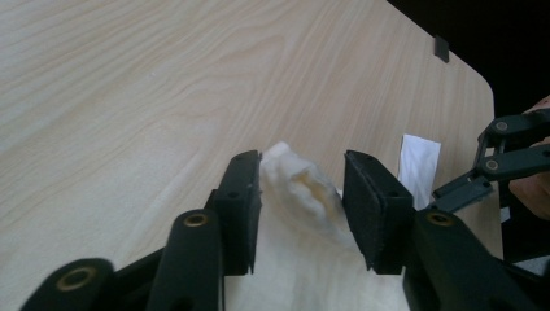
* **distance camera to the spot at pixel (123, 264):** 11.8 centimetres
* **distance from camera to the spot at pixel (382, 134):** 22.5 centimetres
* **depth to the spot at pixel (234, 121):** 17.4 centimetres
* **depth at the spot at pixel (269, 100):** 19.3 centimetres
